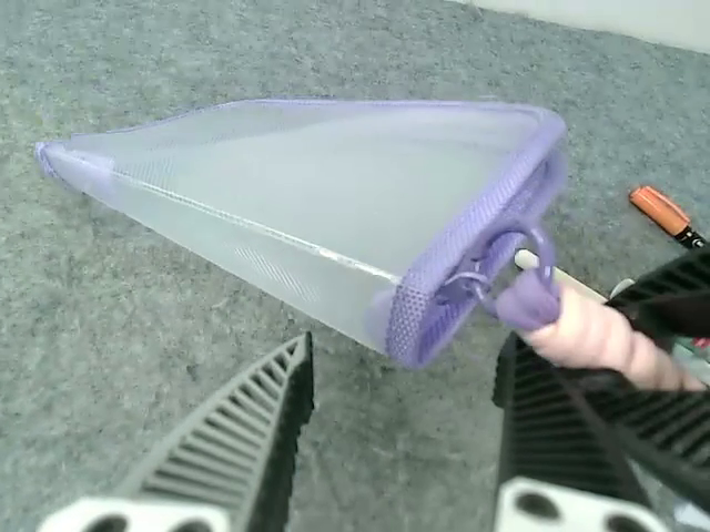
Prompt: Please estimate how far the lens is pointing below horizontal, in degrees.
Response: Roughly 60 degrees

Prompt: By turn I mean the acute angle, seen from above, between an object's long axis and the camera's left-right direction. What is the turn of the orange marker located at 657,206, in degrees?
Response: Roughly 45 degrees

